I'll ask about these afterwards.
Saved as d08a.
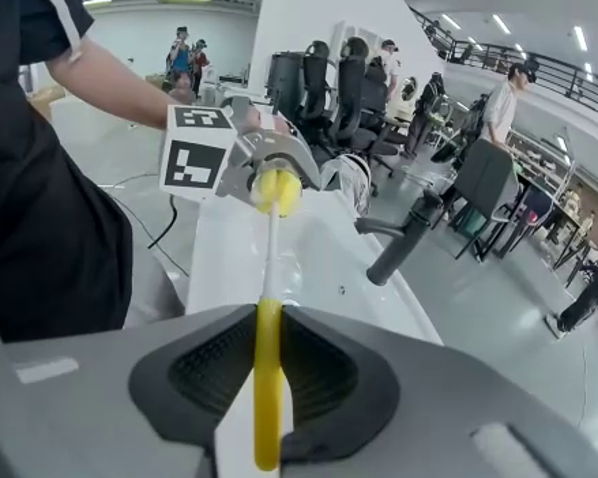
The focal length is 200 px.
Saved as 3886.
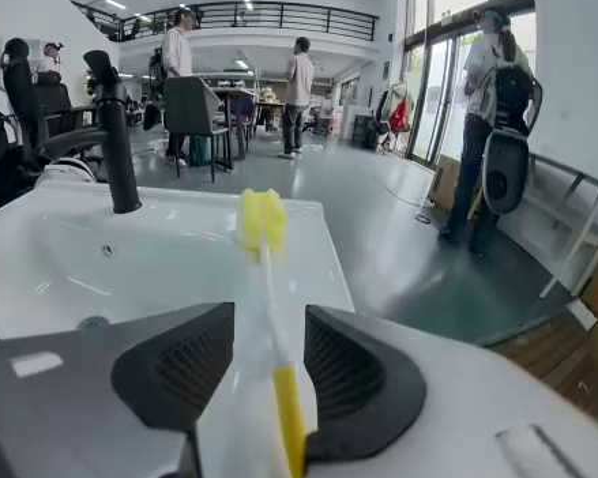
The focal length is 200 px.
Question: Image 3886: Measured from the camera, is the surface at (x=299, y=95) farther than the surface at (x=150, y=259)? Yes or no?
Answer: Yes

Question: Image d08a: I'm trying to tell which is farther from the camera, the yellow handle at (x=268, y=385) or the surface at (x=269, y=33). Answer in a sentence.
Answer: Of the yellow handle at (x=268, y=385) and the surface at (x=269, y=33), the one sitting further away is the surface at (x=269, y=33).

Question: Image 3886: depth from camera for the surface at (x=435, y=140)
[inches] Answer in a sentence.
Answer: Looking through the camera, the surface at (x=435, y=140) is about 115.5 in away.

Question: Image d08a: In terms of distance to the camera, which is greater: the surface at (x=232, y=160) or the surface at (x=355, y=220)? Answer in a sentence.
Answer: Of the surface at (x=232, y=160) and the surface at (x=355, y=220), the one sitting further away is the surface at (x=355, y=220).

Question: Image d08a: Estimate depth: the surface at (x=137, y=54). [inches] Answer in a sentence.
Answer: From the lens, the surface at (x=137, y=54) is about 96.2 in away.

